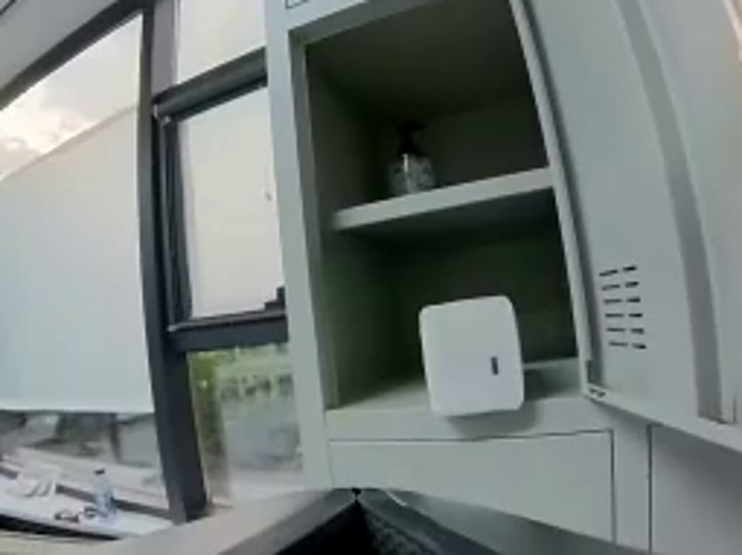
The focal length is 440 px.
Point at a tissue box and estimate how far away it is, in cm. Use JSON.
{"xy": [475, 353], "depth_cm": 33.8}
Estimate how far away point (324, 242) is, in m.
0.463
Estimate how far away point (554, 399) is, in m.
0.331
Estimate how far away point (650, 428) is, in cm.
29.9
